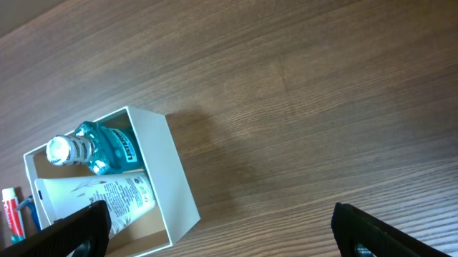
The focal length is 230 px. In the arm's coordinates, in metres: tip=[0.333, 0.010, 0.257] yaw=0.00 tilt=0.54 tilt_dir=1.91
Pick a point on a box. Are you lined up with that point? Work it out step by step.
Box: at (164, 171)
Going straight down, the gripper lands at: (261, 164)
Offset right in the picture ≈ -0.130 m
Offset up in the picture ≈ -0.008 m
Picture right, in the arm's axes = (cos(yaw), sin(yaw)) = (cos(0.00), sin(0.00)) = (1.000, 0.000)
Picture up, in the arm's axes = (-sin(yaw), cos(yaw)) = (0.000, 1.000)
Move = offset right · picture right + offset up · picture up = -0.130 · (1.000, 0.000) + (-0.008) · (0.000, 1.000) = (-0.130, -0.008) m
Target = tip + move = (0.333, 0.010) + (-0.130, -0.008) = (0.203, 0.002) m
Distance to move = √((-0.130)² + (-0.008)²) = 0.130 m
Lined up (within 0.02 m)? 0.130 ≥ 0.02, so no
